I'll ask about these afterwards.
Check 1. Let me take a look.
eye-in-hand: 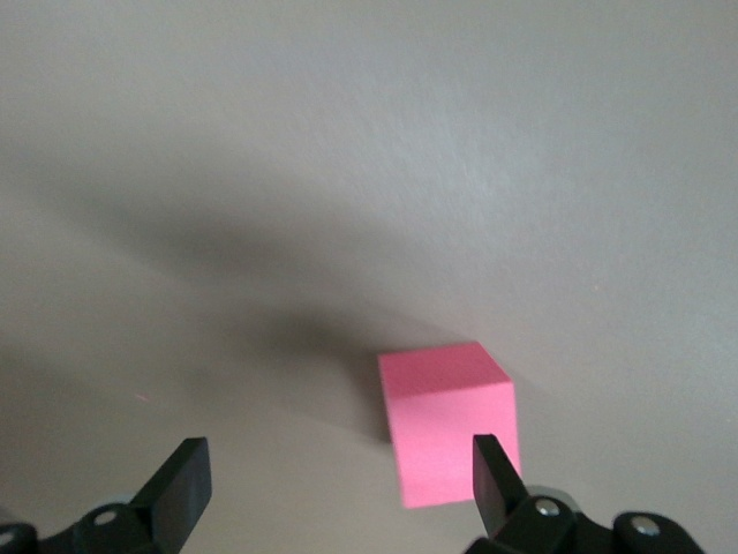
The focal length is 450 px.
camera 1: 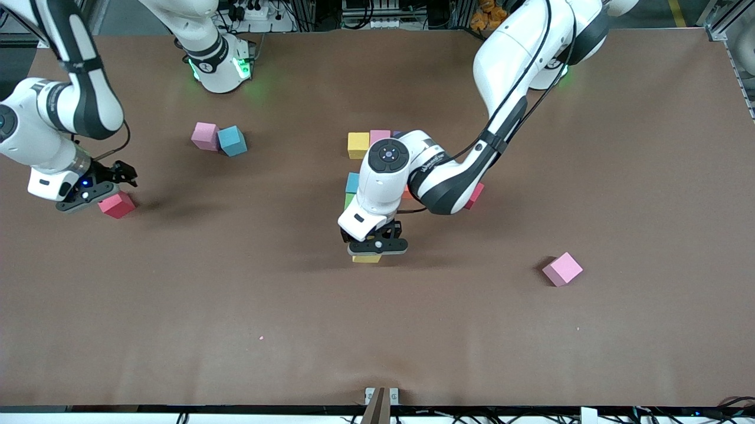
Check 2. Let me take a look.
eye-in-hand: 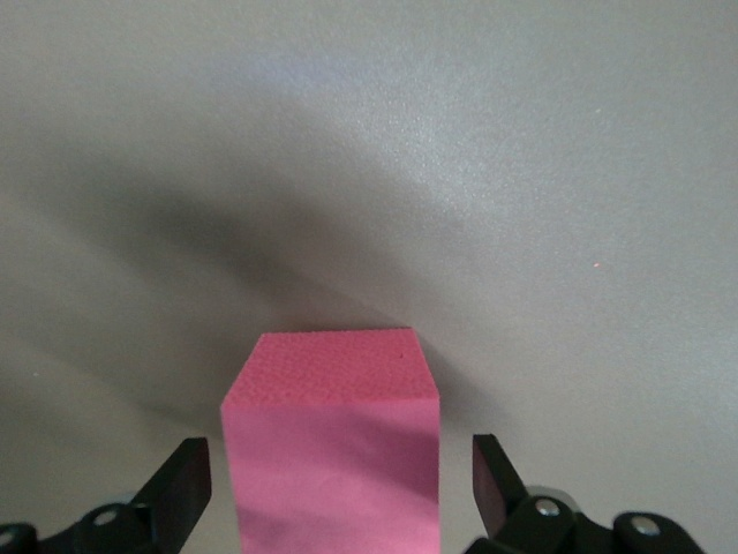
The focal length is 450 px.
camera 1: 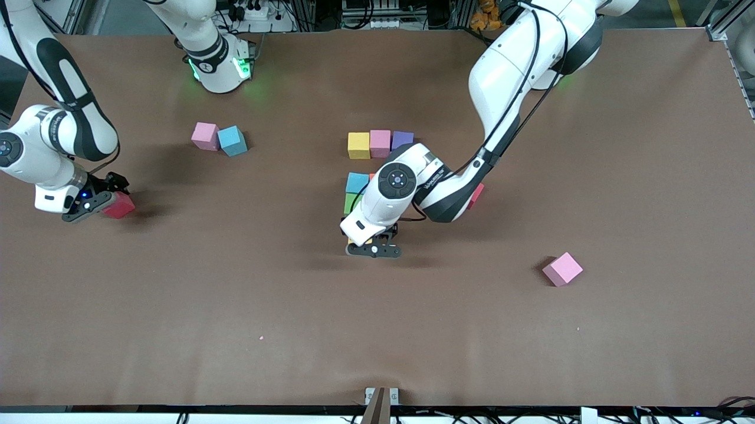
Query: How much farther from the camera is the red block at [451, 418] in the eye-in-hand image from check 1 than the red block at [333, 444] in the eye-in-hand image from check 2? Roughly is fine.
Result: 9 cm
